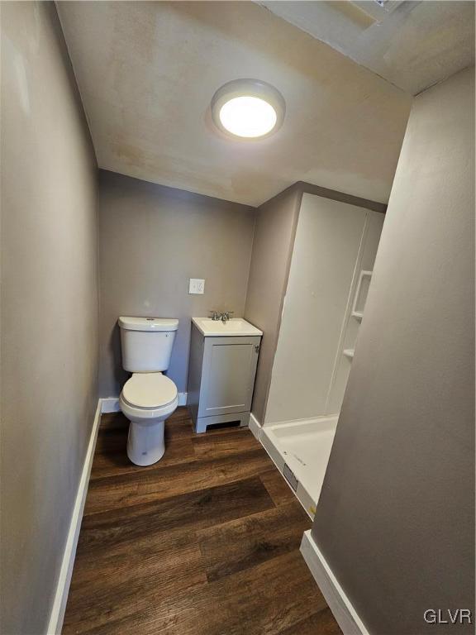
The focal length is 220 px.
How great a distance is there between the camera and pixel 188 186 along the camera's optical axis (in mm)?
1690

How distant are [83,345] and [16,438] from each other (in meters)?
0.79

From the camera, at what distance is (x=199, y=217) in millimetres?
1860

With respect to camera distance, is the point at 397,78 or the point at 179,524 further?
the point at 179,524

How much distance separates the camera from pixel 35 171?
0.55 m

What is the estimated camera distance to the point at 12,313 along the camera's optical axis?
46 centimetres

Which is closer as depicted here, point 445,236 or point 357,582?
point 445,236

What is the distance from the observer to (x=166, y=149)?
1.23 metres

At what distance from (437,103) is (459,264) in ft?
1.67

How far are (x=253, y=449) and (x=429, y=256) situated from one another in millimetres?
1694

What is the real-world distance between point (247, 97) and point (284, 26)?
24 cm

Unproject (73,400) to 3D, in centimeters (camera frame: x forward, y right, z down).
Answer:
(99, -74, 37)

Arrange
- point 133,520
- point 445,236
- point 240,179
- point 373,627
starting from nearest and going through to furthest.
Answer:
point 445,236
point 373,627
point 133,520
point 240,179

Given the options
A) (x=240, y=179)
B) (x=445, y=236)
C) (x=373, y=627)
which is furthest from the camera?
(x=240, y=179)

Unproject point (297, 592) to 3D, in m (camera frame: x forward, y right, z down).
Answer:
(0.97, 0.26, 1.21)

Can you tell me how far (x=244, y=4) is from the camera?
22.1 inches

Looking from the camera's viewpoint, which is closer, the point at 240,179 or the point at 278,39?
the point at 278,39

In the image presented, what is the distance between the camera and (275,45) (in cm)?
66

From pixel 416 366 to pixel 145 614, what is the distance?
137cm

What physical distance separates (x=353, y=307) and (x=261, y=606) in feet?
5.90

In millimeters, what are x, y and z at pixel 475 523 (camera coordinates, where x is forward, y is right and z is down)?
(540, 582, 505)

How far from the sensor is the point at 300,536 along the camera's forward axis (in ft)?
3.90

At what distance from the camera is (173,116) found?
3.20ft
